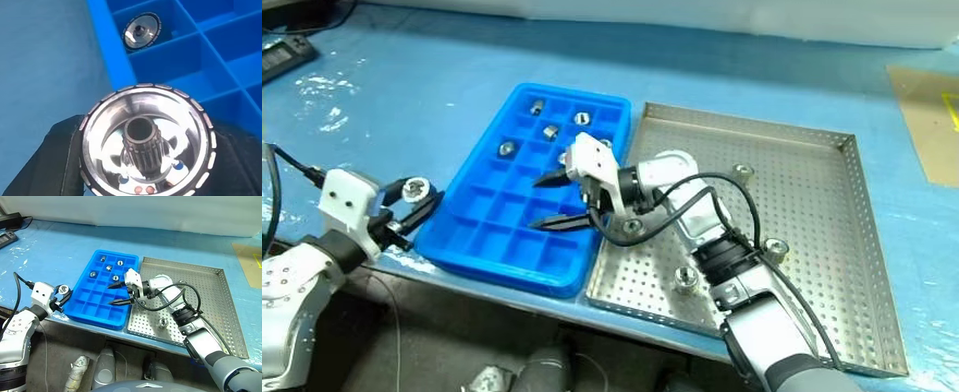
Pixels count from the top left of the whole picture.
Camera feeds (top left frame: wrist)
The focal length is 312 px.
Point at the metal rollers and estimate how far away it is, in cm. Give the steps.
Location: (147, 153)
Edge pixels: (81, 157), (215, 154)
Size in pixels = sqrt((215 - 81)^2 + (157 - 154)^2) = 134 px
Real size ≈ 3.6 cm
Distance from the camera = focal length * real size / size in pixels = 312 * 3.6 / 134 = 8.4 cm
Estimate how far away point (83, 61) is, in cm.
29.2
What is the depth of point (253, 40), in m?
0.21
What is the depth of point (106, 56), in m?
0.18
